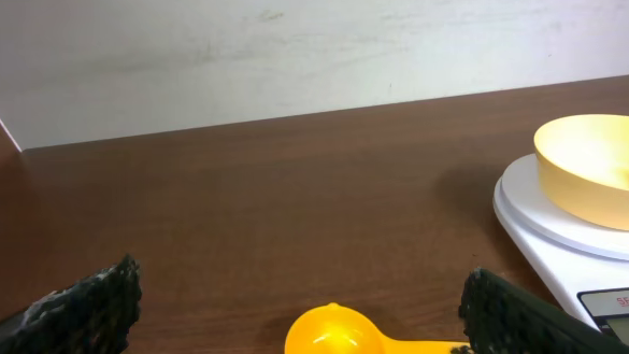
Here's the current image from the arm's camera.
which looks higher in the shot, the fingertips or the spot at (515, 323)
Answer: the fingertips
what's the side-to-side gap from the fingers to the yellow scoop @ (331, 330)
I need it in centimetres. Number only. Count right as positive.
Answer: 1.8
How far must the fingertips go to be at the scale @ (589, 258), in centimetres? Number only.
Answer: 27.1
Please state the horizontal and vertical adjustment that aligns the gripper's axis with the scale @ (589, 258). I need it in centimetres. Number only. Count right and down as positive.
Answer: (21.3, 10.8)
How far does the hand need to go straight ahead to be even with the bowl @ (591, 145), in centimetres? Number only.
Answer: 22.3
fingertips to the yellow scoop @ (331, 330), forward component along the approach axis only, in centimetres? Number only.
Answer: 9.2
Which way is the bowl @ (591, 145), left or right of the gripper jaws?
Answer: right
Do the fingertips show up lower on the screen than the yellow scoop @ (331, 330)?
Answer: no
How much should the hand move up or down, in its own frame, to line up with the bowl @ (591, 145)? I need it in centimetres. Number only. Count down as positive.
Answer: 5.6
